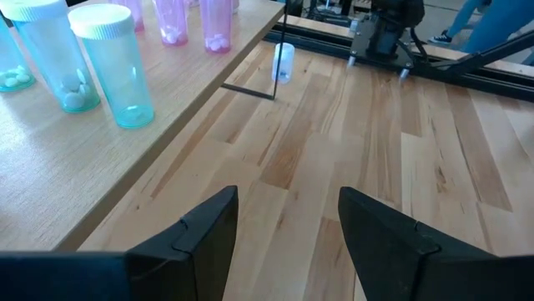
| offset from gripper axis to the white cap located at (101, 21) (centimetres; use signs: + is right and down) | [-8.6, -7.0] |
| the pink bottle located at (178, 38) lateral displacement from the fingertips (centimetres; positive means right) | -8.9 |
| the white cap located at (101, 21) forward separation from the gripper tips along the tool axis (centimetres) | 3.7 |
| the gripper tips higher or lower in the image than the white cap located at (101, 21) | lower |
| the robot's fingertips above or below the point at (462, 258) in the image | above |
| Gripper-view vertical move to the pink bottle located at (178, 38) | up |
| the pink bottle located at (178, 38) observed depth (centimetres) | 23.5 |
